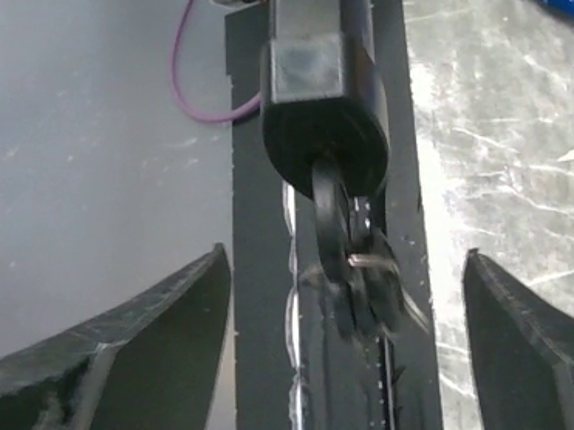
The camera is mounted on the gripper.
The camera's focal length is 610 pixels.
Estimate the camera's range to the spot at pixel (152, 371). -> Roughly 10.4 centimeters.
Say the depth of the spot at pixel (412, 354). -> Roughly 42.3 centimeters.
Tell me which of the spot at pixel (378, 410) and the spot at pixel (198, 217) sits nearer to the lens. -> The spot at pixel (378, 410).
